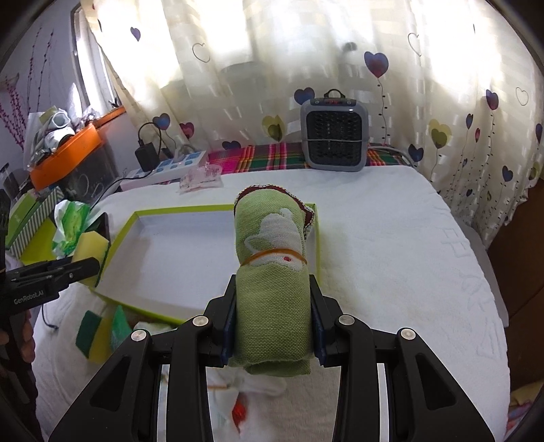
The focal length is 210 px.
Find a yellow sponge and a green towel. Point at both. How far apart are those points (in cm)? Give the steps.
Yellow sponge: at (93, 244), depth: about 16.7 cm
Green towel: at (272, 341), depth: about 7.6 cm
Gap in the image plane: about 19.6 cm
Depth gap = 16.7 - 7.6 = 9.1 cm
Straight-line distance = sqrt(gap in the image plane^2 + depth gap^2) = sqrt(19.6^2 + 9.1^2) = 21.6 cm
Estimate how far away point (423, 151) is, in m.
0.366
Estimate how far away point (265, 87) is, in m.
0.376
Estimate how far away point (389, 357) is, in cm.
6.0
